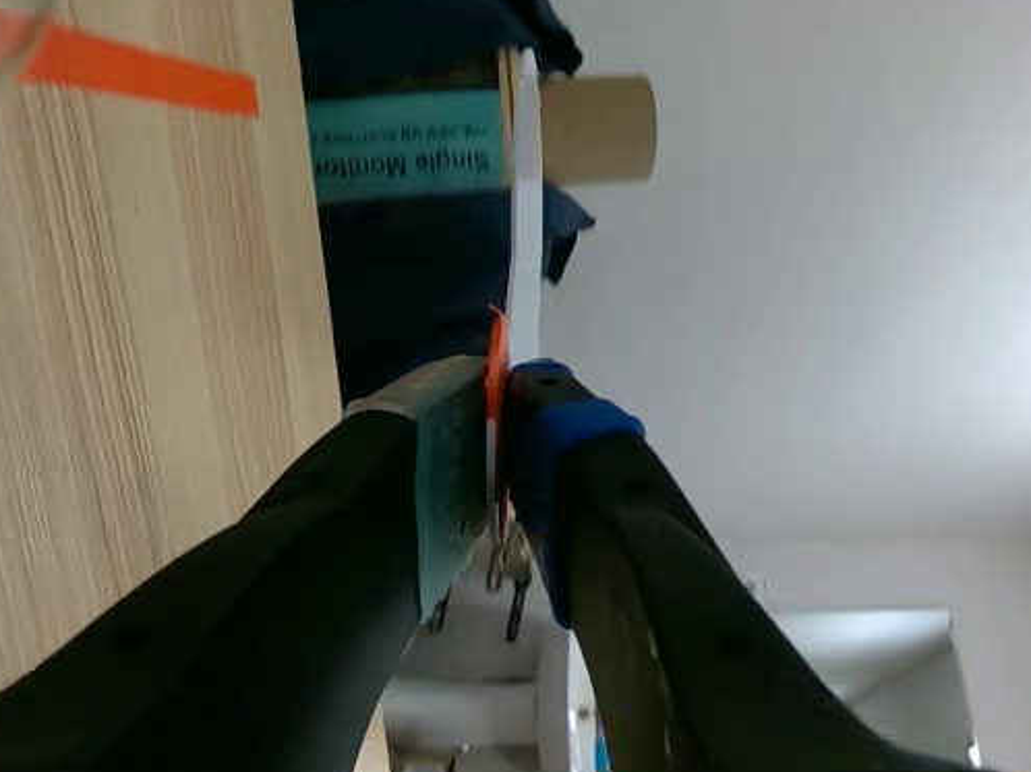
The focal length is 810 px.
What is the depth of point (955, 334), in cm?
144.7
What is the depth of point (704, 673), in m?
0.064
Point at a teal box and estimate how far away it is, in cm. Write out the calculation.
Pixel: (384, 145)
Endpoints: (403, 95), (411, 196)
Size in the image = √((411 − 403)² + (196 − 95)²) = 101 px
Actual size ≈ 6.6 cm
Distance from the camera = focal length × actual size / size in the image = 810 × 6.6 / 101 = 52.9 cm
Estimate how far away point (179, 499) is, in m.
0.328
